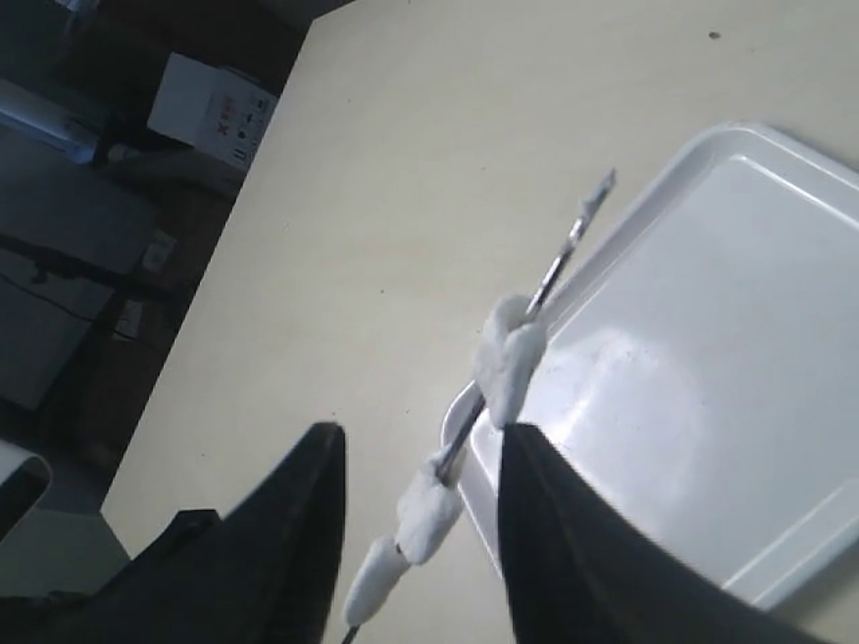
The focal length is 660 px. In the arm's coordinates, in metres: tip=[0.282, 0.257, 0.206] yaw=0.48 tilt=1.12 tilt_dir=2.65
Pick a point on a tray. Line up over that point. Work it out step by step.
Tray: at (695, 385)
Where the gripper would land: (856, 565)
Gap right in the image ~ -0.048 m
Gap up in the image ~ 0.084 m
Image right, in the arm's axes = (cos(yaw), sin(yaw)) = (cos(0.48), sin(0.48)) = (0.887, 0.462)
Image up, in the arm's axes = (-sin(yaw), cos(yaw)) = (-0.462, 0.887)
Move = gap right * image right + gap up * image up = -0.048 * (0.887, 0.462) + 0.084 * (-0.462, 0.887) = (-0.081, 0.052) m
Target = tip + move = (0.282, 0.257) + (-0.081, 0.052) = (0.201, 0.309) m
Length of the move = sqrt((-0.081)**2 + 0.052**2) = 0.096 m
Already lined up (within 0.02 m)? 0.096 >= 0.02, so no
